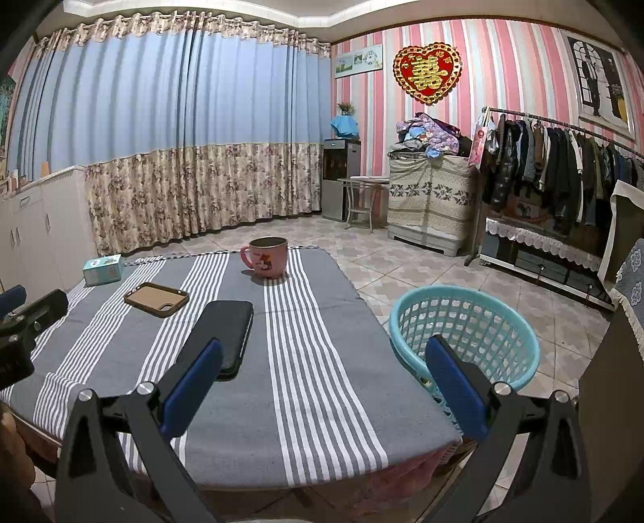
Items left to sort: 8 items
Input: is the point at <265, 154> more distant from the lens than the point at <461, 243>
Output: Yes.
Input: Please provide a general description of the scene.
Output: The photo shows an indoor room with a cloth-covered table in the foreground, on which a mug, a small tray, a dark case and a small box are placed. A turquoise basket stands beside the table, and dark gripper parts are visible along the lower edge. Long curtains, a rack of clothes and a red heart-shaped wall decoration are seen in the background.
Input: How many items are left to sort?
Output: There are 8 items left to sort.
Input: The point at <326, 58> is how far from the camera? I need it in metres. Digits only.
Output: 2.60
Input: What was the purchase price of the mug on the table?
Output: The photo cannot show that.
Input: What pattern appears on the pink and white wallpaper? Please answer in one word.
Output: Stripes
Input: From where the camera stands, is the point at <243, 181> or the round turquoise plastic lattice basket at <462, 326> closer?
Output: round turquoise plastic lattice basket at <462, 326>
